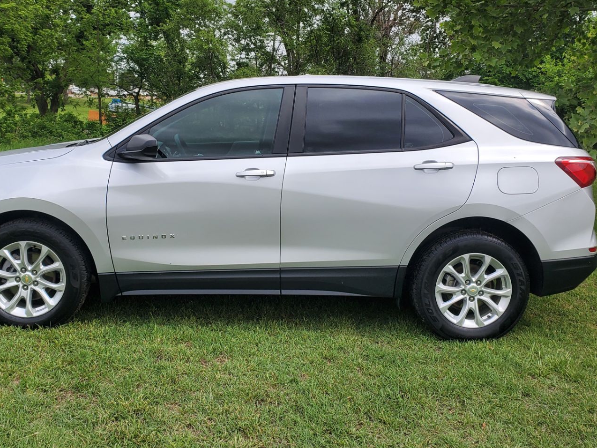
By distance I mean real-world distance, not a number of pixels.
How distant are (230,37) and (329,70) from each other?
388 cm

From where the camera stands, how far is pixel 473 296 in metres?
3.50

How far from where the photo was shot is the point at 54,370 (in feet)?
9.25

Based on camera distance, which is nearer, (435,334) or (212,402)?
(212,402)

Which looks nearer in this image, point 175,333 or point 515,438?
point 515,438

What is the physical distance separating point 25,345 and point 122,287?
26.6 inches

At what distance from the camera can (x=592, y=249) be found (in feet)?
11.7

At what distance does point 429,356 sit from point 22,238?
108 inches

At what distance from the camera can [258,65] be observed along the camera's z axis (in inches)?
721

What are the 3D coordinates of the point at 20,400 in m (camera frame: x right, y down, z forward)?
(-1.45, 0.92, 2.54)

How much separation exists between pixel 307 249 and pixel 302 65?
16.4 metres

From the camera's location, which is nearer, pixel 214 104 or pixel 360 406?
pixel 360 406

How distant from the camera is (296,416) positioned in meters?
2.60

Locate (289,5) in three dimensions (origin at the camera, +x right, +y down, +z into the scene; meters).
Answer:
(-0.32, -7.83, 17.21)

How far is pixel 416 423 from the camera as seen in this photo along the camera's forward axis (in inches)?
104

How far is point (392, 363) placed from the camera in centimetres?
317

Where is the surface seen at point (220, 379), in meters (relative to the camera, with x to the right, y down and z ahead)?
(-0.45, 0.87, 2.88)

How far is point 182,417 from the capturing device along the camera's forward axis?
254 cm

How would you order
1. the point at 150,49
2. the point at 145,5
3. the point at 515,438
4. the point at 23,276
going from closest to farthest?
the point at 515,438, the point at 23,276, the point at 150,49, the point at 145,5

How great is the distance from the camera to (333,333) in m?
3.55

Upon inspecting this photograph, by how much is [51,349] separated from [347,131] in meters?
2.38

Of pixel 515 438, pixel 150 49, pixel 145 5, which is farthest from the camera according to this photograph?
pixel 145 5

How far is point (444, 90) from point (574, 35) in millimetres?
4992
